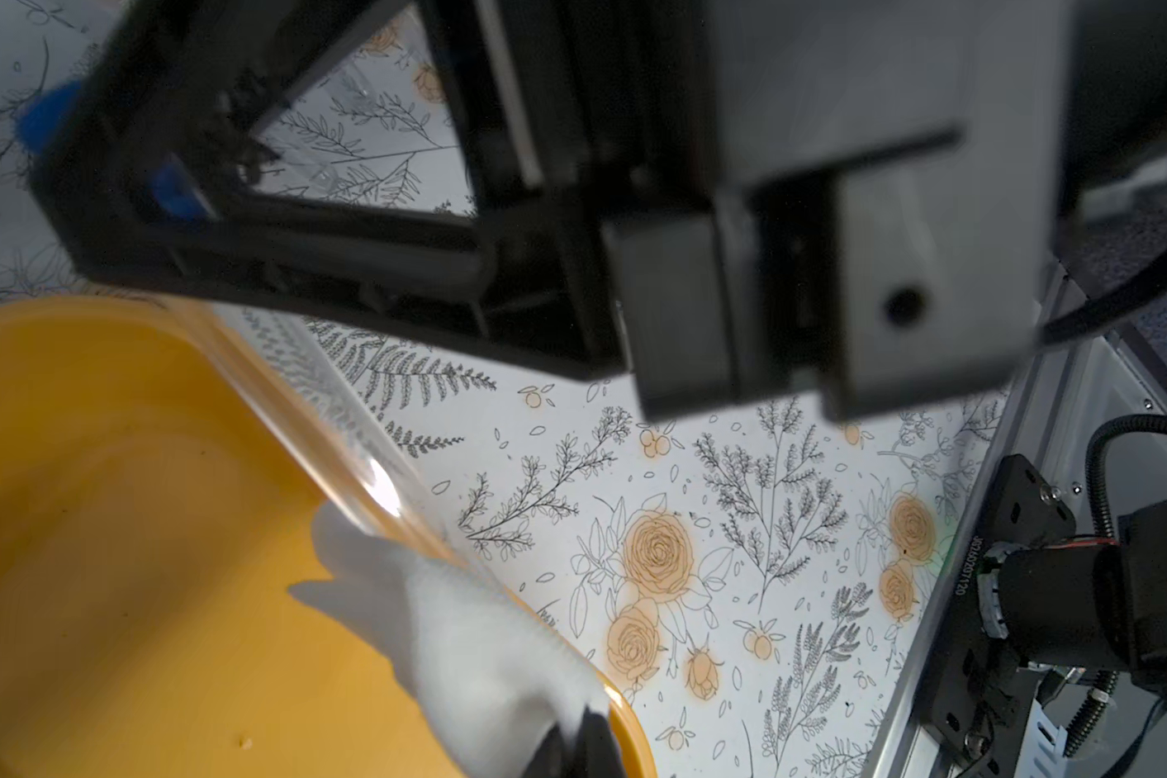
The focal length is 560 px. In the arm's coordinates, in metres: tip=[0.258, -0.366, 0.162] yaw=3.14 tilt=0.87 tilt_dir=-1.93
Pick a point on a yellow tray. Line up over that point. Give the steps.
Yellow tray: pixel (36, 503)
Where the gripper would land: (429, 674)
Gap right in the image ≈ -0.132 m
Gap up in the image ≈ 0.054 m
Image right, in the arm's axes = (cos(yaw), sin(yaw)) = (cos(3.14), sin(3.14)) = (-1.000, 0.002)
Image up, in the arm's axes = (-sin(yaw), cos(yaw)) = (-0.002, -1.000)
Move = gap right × image right + gap up × image up = -0.132 × (-1.000, 0.002) + 0.054 × (-0.002, -1.000) = (0.132, -0.054) m
Goal = tip + move = (0.258, -0.366) + (0.132, -0.054) = (0.390, -0.420) m
Length of the move = √(0.132² + (-0.054)²) = 0.143 m
Lined up before the move (within 0.02 m)? 0.143 ≥ 0.02, so no
